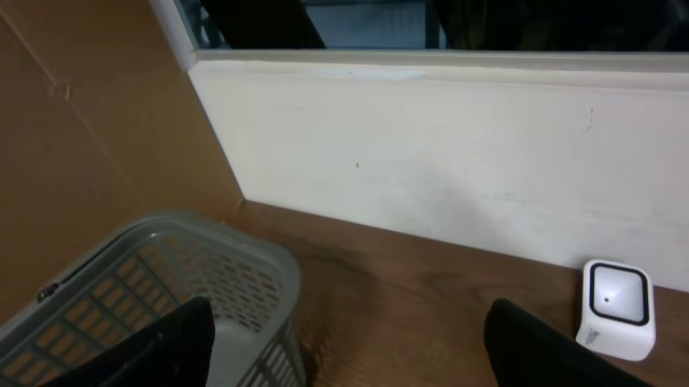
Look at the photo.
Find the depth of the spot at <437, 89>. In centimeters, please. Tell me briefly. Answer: Looks like 52.7 cm.
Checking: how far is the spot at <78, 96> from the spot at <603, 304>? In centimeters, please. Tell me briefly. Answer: About 86.3 cm, straight-line.
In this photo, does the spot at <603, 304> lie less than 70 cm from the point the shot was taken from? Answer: yes
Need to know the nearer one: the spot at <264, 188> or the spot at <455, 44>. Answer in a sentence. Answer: The spot at <455, 44> is in front.
